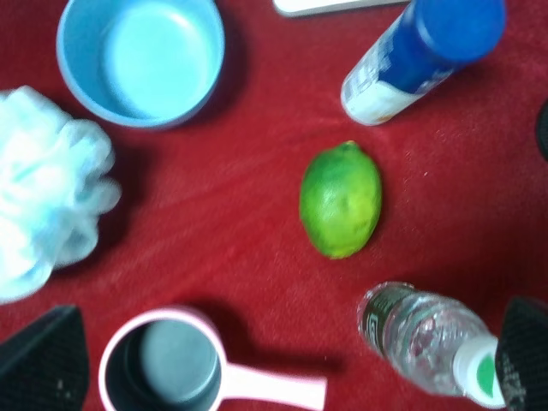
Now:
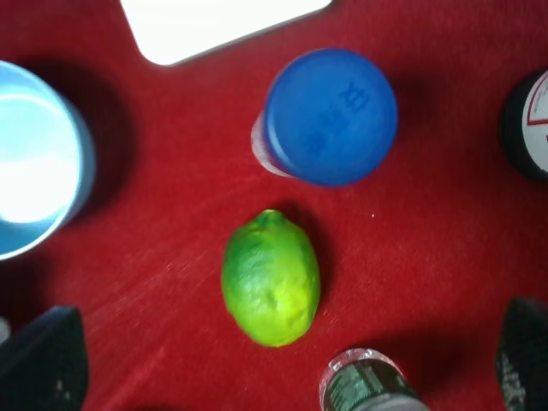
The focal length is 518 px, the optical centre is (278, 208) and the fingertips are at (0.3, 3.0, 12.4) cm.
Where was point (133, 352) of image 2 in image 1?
[208, 245]
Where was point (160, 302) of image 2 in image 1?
[239, 209]
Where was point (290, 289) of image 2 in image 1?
[362, 200]
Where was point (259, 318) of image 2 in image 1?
[331, 219]
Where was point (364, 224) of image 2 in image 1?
[417, 180]
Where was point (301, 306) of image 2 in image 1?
[366, 218]
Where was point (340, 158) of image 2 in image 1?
[463, 41]
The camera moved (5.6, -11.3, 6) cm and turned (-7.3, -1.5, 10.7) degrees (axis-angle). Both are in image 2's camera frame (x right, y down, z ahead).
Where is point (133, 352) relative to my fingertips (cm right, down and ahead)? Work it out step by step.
Same point in image 1: (208, 245)
Lens distortion: small
Corrected for the turn = (208, 245) rotated by (7.3, 1.5, -10.7) degrees = (224, 190)
Shift in y = 190 - 352 = -162 px
Pixels from centre = 190 - 208 = -18 px
Depth = (focal length · move down - pixels from centre · move ahead) / shift = (518 · (-11.3) - (-18) · 6) / (-162) = (-5853.4 - (-108)) / (-162) = -5745.4 / (-162) = 35.5 cm
Right of the camera = (x - centre x) · depth / focal length = (133 - 278) · 35.5 / 518 = -9.9 cm
Down from the camera = (y - centre y) · depth / focal length = (352 - 208) · 35.5 / 518 = 9.9 cm
Offset = (right, down, depth) - fingertips = (-9.9, 9.9, 35.5) - (0.3, 3.0, 12.4) = (-10.2, 6.9, 23.1) cm
Between the fingers? no
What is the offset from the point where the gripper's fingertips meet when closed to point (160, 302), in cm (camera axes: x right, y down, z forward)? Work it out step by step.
Same point in image 1: (239, 209)
Lens distortion: small
Corrected for the turn = (239, 209) rotated by (7.3, 1.5, -10.7) degrees = (247, 149)
Shift in y = 149 - 302 = -153 px
Pixels from centre = 149 - 208 = -59 px
Depth = (focal length · move down - pixels from centre · move ahead) / shift = (518 · (-11.3) - (-59) · 6) / (-153) = (-5853.4 - (-354)) / (-153) = -5499.4 / (-153) = 35.9 cm
Right of the camera = (x - centre x) · depth / focal length = (160 - 278) · 35.9 / 518 = -8.2 cm
Down from the camera = (y - centre y) · depth / focal length = (302 - 208) · 35.9 / 518 = 6.5 cm
Offset = (right, down, depth) - fingertips = (-8.2, 6.5, 35.9) - (0.3, 3.0, 12.4) = (-8.5, 3.5, 23.5) cm
Between the fingers? no
